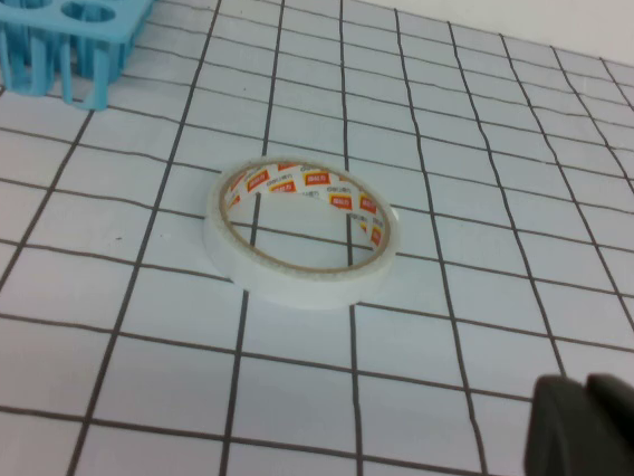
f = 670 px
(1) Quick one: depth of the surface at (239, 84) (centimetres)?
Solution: 39.2
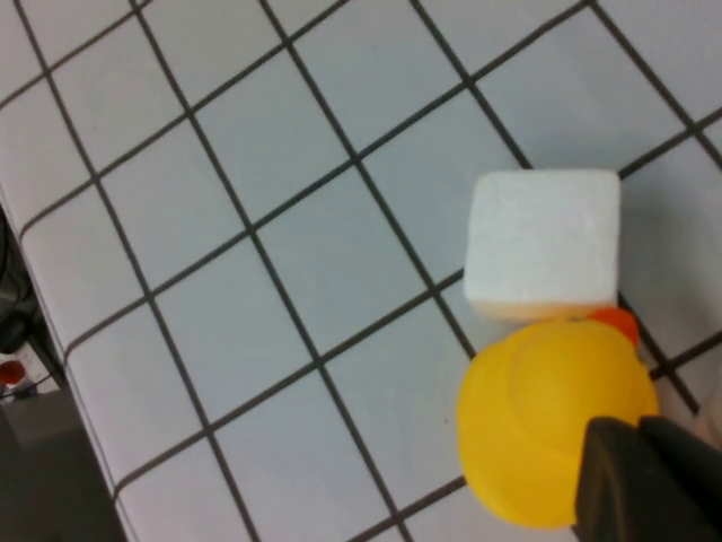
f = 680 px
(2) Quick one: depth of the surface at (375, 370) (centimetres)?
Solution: 21.2
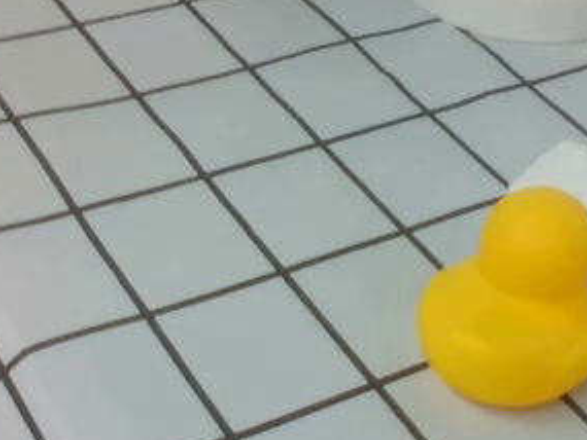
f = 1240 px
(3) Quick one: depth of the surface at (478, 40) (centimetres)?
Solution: 42.8
